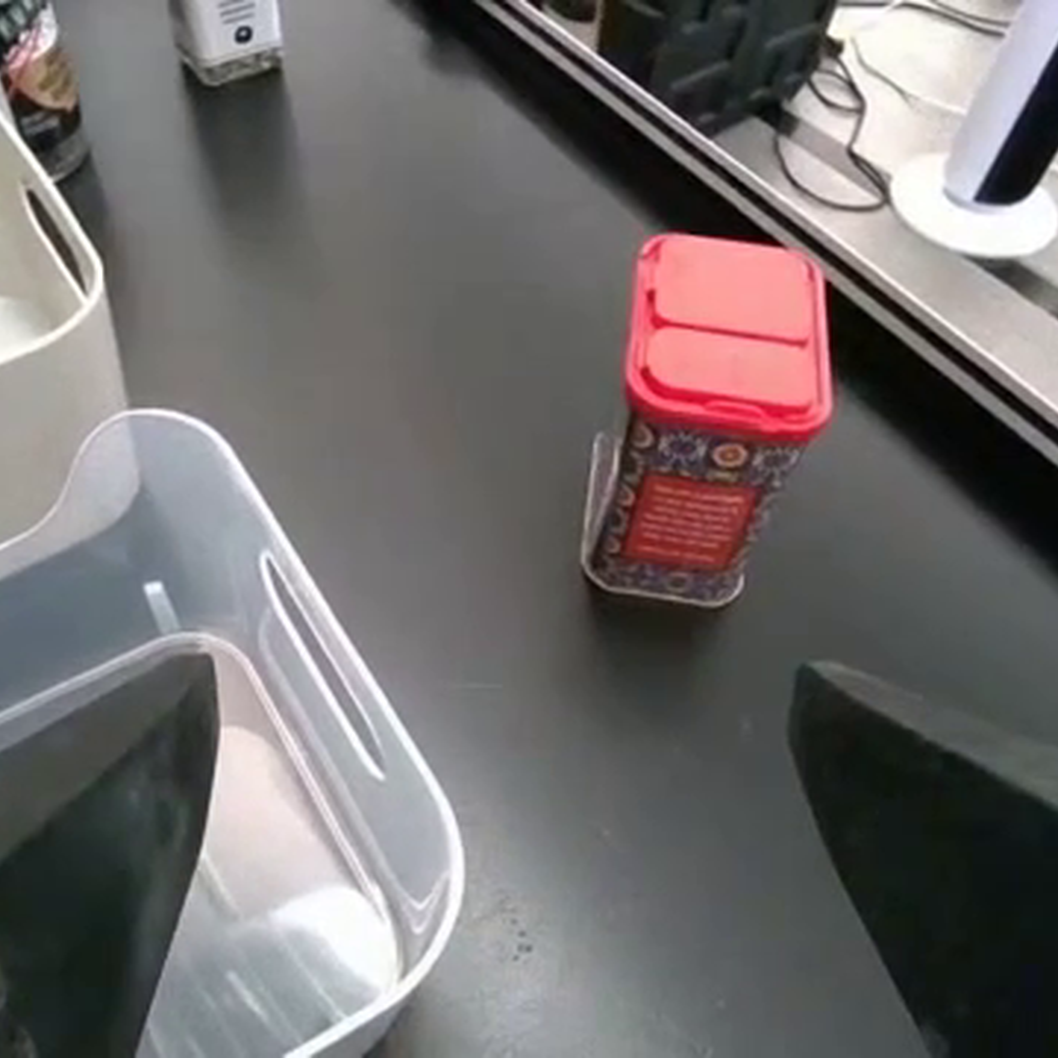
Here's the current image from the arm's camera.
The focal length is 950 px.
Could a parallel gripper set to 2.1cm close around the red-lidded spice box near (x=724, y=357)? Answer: Nope
